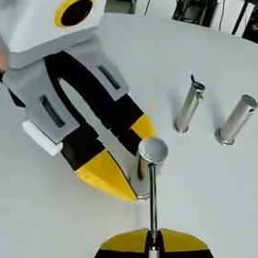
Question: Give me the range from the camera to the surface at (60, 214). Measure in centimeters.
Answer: Roughly 15.2 centimetres

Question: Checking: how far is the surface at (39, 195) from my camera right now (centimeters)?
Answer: Roughly 16.0 centimetres

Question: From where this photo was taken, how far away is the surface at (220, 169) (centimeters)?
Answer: Roughly 19.5 centimetres

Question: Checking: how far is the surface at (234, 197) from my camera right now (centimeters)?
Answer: Roughly 17.4 centimetres

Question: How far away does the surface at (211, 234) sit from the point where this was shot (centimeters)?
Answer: Roughly 14.9 centimetres

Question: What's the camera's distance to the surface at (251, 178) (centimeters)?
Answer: Roughly 19.0 centimetres

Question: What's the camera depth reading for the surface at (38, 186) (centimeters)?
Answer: Roughly 16.6 centimetres

